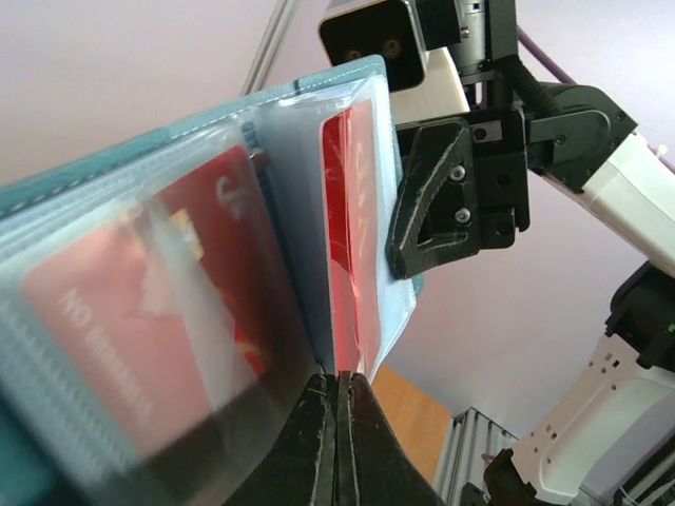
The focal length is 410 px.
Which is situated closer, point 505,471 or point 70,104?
point 505,471

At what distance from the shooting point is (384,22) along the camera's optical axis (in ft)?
0.577

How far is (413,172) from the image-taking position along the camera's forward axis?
0.556 ft

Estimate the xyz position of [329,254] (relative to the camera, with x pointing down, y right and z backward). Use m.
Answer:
(0.001, -0.001, -0.097)

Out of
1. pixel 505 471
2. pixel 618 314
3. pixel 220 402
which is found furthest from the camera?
pixel 505 471

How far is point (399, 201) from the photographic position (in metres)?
0.159

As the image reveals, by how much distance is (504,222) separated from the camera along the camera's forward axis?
20.1 cm

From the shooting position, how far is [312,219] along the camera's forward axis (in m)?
0.098

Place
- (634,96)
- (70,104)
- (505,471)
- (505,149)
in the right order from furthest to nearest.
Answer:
1. (634,96)
2. (70,104)
3. (505,471)
4. (505,149)

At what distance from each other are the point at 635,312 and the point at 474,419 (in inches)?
18.53

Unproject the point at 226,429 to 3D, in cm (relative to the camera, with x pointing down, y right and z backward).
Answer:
(3.9, -2.4, -9.0)

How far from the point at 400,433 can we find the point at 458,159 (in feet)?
1.930

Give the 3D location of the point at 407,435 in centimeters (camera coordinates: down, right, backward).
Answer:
(30.1, 11.9, -66.4)

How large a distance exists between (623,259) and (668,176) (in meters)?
0.455

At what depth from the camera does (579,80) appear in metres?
0.647

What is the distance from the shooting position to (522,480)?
462mm

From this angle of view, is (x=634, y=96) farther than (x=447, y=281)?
No

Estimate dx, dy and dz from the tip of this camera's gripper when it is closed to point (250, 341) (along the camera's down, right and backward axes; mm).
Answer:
(-13, -20, 0)

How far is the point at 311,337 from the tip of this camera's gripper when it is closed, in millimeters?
20

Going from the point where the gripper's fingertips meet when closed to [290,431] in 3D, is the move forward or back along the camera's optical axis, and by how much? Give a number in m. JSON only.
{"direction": "back", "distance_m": 0.028}

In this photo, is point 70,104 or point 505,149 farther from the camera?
point 70,104

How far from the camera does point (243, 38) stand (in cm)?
78.0

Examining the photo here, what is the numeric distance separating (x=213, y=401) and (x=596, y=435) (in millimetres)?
465

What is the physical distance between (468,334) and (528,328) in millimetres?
108

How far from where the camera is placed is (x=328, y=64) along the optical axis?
80.6 cm

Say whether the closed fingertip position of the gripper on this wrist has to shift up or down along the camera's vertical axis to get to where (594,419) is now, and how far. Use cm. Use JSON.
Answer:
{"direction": "down", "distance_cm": 13.6}

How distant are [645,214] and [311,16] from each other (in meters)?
0.720
